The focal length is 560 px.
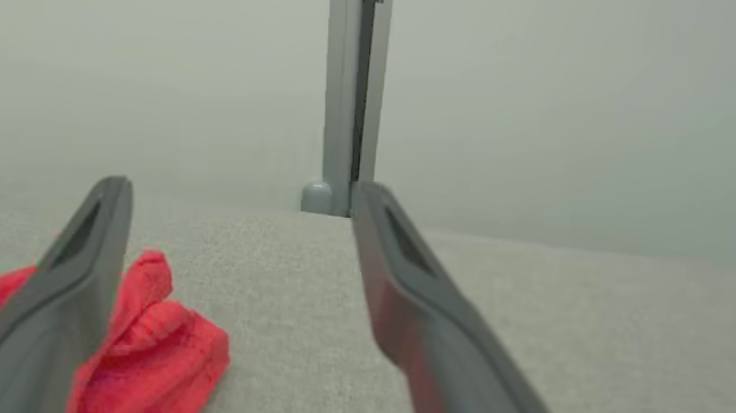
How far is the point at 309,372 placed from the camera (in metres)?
0.27

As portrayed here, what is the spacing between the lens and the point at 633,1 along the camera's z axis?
1.884 ft

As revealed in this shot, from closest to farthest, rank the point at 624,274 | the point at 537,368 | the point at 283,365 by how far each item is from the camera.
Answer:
the point at 283,365 < the point at 537,368 < the point at 624,274

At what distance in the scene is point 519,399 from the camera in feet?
0.24

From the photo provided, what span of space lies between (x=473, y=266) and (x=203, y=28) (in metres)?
0.43

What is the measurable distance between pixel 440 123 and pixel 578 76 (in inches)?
5.68

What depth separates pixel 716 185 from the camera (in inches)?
25.92

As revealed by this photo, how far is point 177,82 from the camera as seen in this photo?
657 mm

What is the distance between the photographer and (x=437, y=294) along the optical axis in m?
0.09

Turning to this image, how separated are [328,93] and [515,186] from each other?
23.8 cm

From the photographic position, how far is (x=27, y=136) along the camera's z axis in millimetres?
720

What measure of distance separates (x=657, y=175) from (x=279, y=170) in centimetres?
41.7

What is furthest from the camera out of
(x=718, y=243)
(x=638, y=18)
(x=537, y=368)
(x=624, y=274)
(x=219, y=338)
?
(x=718, y=243)

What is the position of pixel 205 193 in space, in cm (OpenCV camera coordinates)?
(-21.9, -1.7, 73.2)

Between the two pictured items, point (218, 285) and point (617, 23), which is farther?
point (617, 23)

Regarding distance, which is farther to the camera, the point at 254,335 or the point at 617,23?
the point at 617,23

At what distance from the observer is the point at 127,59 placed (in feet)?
2.13

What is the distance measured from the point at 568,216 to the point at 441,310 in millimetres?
648

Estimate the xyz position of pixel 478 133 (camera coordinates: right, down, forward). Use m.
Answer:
(0.121, -0.084, 0.656)

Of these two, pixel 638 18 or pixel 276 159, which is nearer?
pixel 638 18

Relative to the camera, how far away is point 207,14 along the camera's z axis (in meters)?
0.61

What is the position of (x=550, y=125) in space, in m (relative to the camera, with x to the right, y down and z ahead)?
(0.192, -0.089, 0.643)

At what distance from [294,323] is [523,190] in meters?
0.45
